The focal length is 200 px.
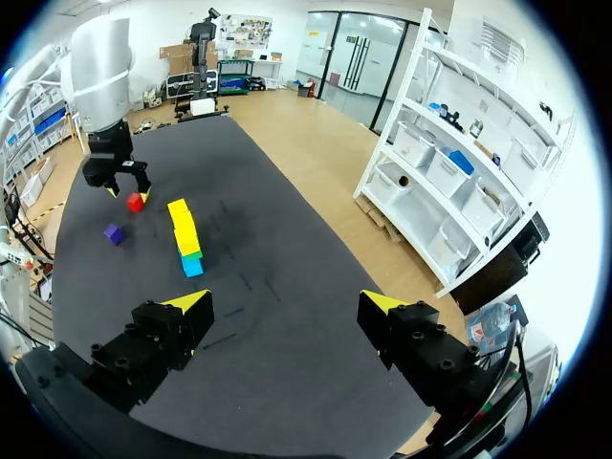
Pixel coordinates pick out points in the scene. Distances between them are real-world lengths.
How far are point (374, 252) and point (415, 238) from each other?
0.344 meters

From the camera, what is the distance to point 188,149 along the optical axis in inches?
21.72

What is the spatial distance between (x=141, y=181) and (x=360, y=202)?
157.5cm

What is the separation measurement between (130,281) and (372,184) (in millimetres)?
1612

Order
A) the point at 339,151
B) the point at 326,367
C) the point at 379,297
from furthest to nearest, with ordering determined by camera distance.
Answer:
the point at 339,151, the point at 326,367, the point at 379,297

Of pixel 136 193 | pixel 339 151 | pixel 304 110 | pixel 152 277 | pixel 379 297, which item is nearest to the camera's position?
pixel 379 297

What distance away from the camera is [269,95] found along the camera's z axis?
3120 millimetres

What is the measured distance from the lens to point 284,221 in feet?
1.419

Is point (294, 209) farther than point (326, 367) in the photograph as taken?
Yes

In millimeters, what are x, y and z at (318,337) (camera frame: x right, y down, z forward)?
(41, 184, 287)

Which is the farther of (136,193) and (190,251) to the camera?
(136,193)

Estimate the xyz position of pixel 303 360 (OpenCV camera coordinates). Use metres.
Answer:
(0.016, 0.211, 0.257)

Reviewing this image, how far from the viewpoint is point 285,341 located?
0.273 m

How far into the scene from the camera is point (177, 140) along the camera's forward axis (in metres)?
0.581

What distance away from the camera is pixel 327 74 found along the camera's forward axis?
114.46 inches

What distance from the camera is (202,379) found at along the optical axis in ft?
0.675

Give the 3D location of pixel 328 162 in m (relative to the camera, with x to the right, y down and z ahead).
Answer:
(0.359, -0.617, 1.974)

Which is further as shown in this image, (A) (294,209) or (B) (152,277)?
(A) (294,209)

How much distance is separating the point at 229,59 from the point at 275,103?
1088 millimetres

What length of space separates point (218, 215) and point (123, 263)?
0.759ft

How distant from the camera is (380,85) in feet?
7.794

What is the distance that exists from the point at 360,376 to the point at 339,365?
0.140 ft

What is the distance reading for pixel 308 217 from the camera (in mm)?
451
